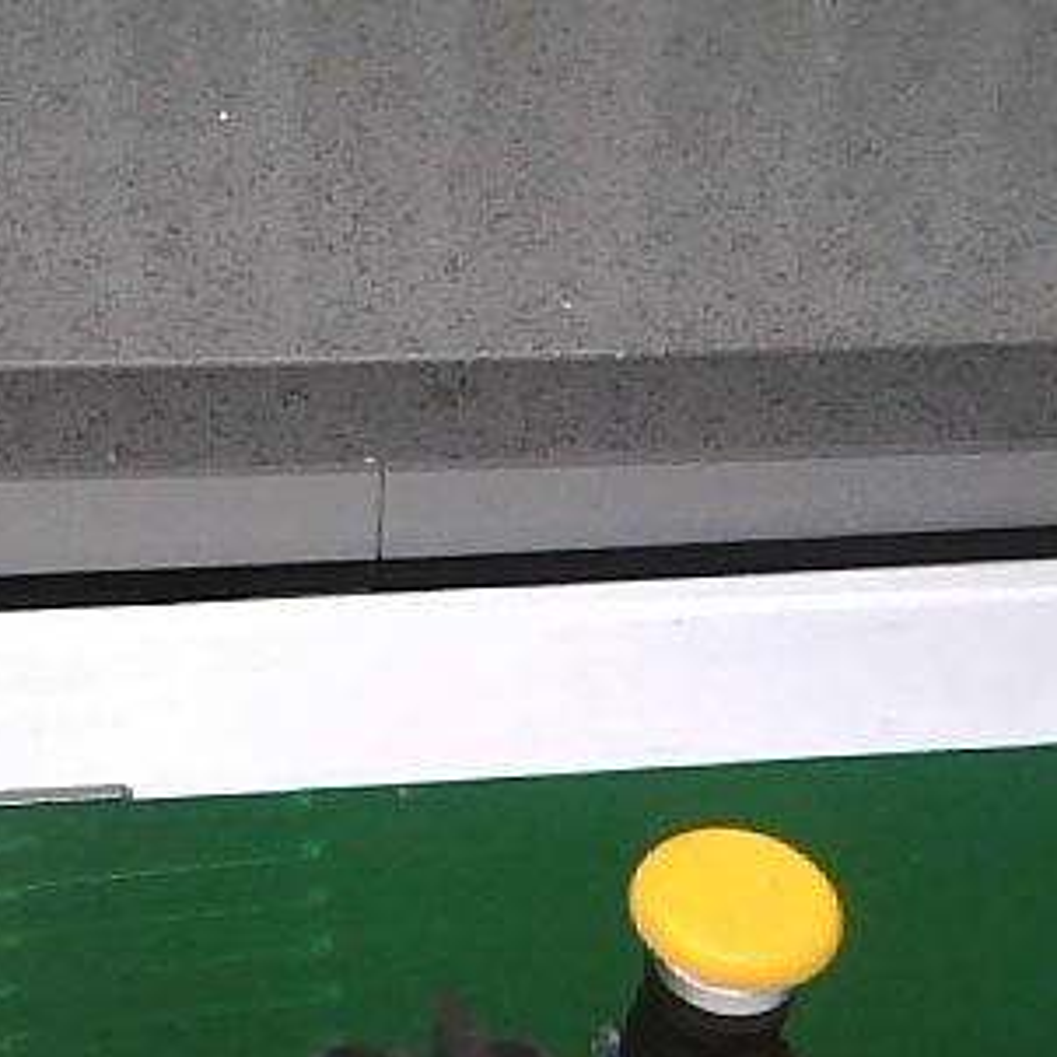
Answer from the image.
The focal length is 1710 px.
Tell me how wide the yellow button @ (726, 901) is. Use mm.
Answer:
My estimate is 37 mm.
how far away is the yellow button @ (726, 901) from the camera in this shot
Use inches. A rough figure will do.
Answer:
Around 12 in.
